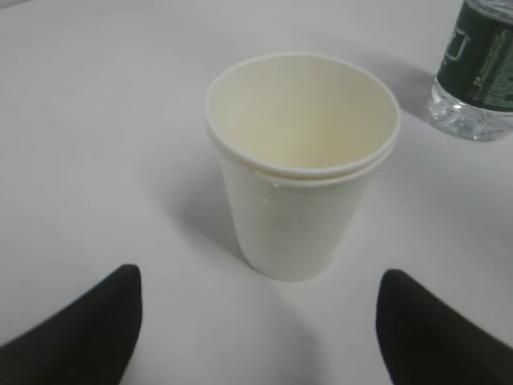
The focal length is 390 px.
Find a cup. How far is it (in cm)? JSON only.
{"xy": [273, 99], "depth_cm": 17.9}
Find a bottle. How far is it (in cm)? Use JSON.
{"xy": [470, 102], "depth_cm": 24.3}
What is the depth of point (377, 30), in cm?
36.8
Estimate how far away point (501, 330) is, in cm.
16.9
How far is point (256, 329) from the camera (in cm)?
16.9
